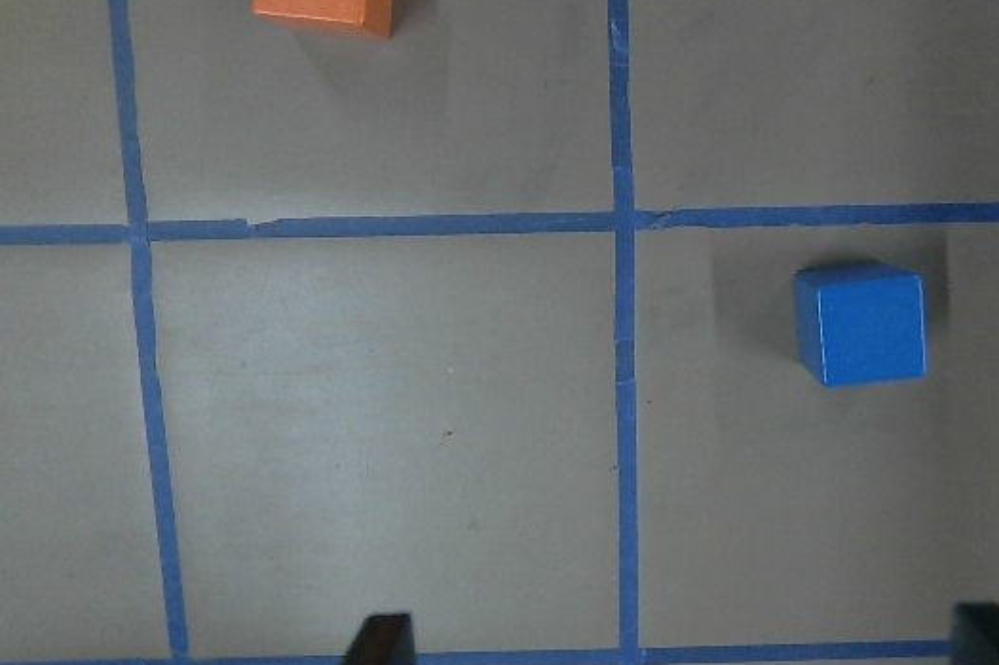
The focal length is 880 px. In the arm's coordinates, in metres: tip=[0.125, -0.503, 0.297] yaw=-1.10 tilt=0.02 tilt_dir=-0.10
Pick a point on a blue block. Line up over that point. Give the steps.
Blue block: at (859, 310)
Going straight down, the gripper lands at: (630, 368)
Error right in the image ≈ 0.104 m
Error up in the image ≈ 0.031 m
Image right, in the arm's axes = (cos(yaw), sin(yaw)) = (cos(-1.10), sin(-1.10)) = (0.454, -0.891)
Image up, in the arm's axes = (-sin(yaw), cos(yaw)) = (0.891, 0.454)
Move = error right · image right + error up · image up = 0.104 · (0.454, -0.891) + 0.031 · (0.891, 0.454) = (0.075, -0.079) m
New position = tip + move = (0.125, -0.503) + (0.075, -0.079) = (0.200, -0.582) m
Distance to move = √(0.075² + (-0.079)²) = 0.109 m
Lined up already (within 0.02 m)? 0.109 ≥ 0.02, so no
